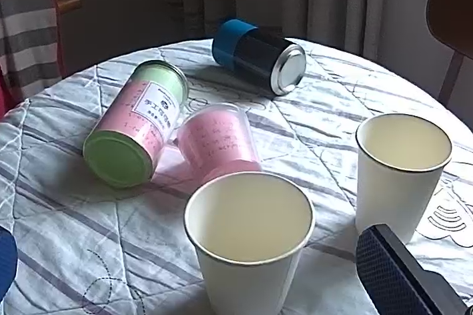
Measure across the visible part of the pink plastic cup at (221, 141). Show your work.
Actual size ≈ 6.0 cm
Endpoints: (182, 153), (250, 133)
Apparent size = √((250 − 182)² + (153 − 133)²) = 71 px
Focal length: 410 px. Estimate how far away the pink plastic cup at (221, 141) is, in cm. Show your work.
Depth = focal length × actual size ÷ apparent size = 410 × 6.0 ÷ 71 = 34.6 cm
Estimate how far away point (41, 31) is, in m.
1.131
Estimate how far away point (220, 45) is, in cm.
52.3
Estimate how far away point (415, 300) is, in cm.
7.2
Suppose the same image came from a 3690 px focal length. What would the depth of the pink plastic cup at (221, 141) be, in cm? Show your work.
Depth = focal length × actual size ÷ apparent size = 3690 × 6.0 ÷ 71 = 311.8 cm
